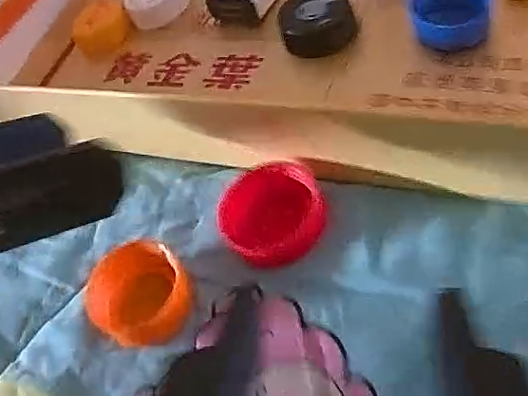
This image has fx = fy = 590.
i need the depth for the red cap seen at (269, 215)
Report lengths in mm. ~169 mm
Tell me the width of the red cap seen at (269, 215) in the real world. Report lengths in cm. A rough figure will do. ~3 cm
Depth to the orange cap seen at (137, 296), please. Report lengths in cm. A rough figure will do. ~16 cm
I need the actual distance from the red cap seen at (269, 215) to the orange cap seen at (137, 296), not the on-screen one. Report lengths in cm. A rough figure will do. ~5 cm
